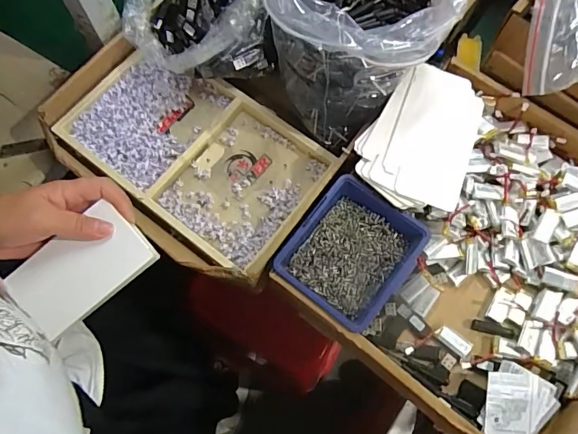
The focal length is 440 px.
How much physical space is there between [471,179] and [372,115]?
0.462ft

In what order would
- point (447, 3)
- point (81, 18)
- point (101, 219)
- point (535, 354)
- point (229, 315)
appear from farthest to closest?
point (229, 315) → point (81, 18) → point (535, 354) → point (447, 3) → point (101, 219)

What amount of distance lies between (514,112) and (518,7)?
0.125m

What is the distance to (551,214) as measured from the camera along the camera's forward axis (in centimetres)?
50.9

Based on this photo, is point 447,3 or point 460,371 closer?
point 447,3

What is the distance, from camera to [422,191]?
0.484m

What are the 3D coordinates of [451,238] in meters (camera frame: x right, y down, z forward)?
(0.190, 0.025, 0.518)

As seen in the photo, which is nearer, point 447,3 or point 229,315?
point 447,3

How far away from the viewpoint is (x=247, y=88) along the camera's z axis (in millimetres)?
622

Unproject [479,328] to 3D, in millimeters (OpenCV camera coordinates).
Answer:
(222, 130, 514)

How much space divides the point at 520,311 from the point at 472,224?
0.368 feet

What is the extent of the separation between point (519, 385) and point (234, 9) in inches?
21.50

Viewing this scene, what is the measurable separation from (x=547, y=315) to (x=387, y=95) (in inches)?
12.16

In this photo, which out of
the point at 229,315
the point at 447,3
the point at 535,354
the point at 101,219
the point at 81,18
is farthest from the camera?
the point at 229,315

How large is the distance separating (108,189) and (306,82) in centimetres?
25.3

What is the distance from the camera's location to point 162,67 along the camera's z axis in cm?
60.8

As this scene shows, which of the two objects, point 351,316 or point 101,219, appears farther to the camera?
point 351,316

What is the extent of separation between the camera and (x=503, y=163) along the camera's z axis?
1.725ft

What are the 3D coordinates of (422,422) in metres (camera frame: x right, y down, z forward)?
(0.326, 0.502, 1.085)

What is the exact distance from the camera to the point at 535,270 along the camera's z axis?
1.708 ft

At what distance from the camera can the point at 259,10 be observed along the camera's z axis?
1.867 ft

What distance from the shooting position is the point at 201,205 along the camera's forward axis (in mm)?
560

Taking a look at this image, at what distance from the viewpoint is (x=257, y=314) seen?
0.839m
